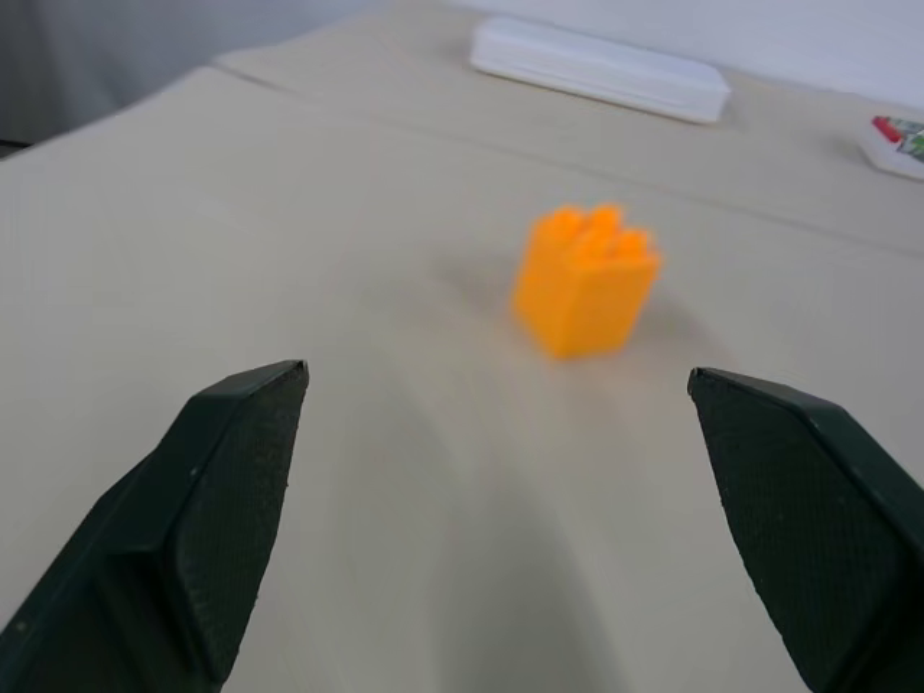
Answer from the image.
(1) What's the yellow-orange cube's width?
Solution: My estimate is 4.2 cm.
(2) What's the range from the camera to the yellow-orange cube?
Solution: Approximately 17.3 cm.
